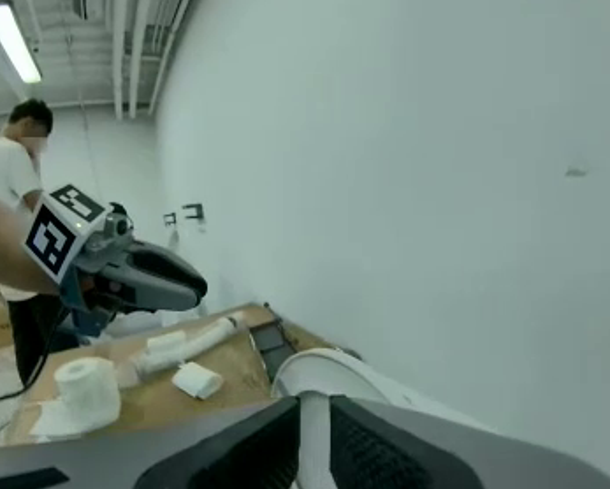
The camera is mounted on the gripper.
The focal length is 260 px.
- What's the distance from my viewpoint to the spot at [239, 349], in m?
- The depth is 0.713m.
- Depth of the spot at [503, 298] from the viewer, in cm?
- Roughly 33.5cm.
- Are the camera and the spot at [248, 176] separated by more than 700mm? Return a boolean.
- true
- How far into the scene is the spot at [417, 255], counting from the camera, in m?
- The camera is 0.458m from the spot at [417, 255].
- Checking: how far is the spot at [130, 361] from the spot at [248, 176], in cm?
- Somewhere around 73.9cm.
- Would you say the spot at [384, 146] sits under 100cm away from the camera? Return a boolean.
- true
